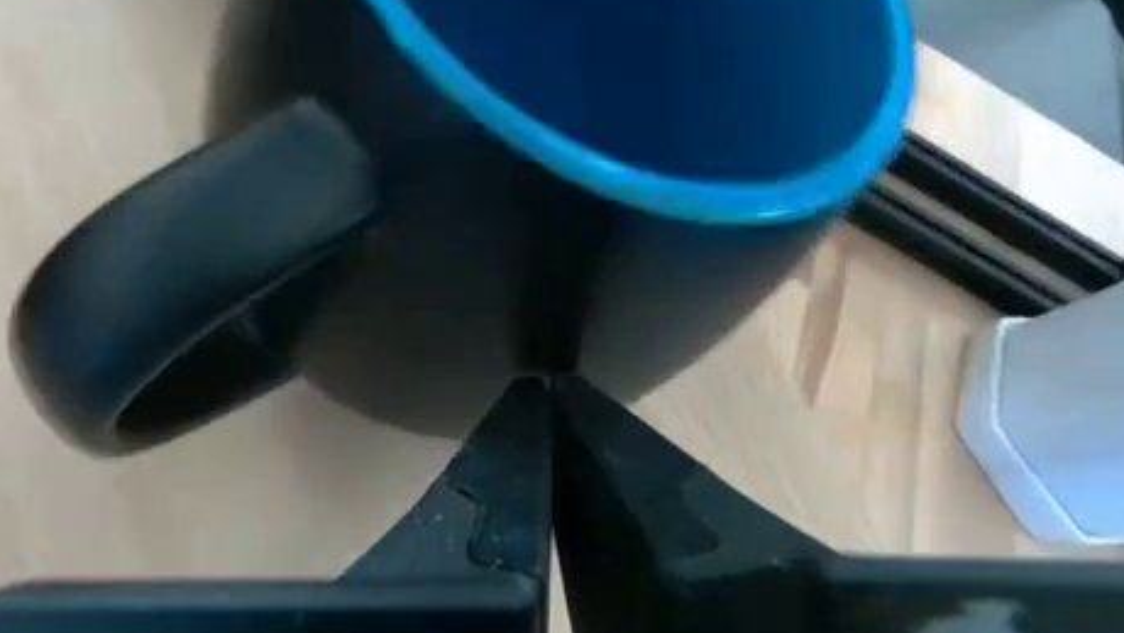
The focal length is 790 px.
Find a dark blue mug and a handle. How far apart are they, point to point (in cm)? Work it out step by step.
Dark blue mug: pixel (565, 69), depth ≈ 14.8 cm
Handle: pixel (174, 292), depth ≈ 8.3 cm
Difference across the image ≈ 6.4 cm
Depth difference = 14.8 − 8.3 = 6.5 cm
Distance = √(difference across the image² + depth difference²) = √(6.4² + 6.5²) = 9.1 cm
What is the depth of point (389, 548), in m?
0.062
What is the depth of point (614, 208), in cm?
8.2
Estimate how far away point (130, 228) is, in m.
0.083
